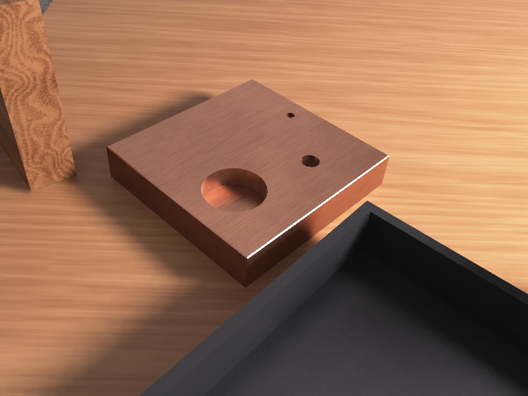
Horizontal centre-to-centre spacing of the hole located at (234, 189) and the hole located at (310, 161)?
4.3 centimetres

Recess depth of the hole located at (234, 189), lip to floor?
1.0 centimetres

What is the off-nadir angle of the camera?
48°

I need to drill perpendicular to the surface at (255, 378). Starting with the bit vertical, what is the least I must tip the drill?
0°

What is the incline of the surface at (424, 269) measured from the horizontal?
90°

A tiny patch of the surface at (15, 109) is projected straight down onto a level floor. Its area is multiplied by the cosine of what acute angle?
90°

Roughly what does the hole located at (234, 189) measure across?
3.0 centimetres

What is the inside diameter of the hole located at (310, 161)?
0.9 centimetres

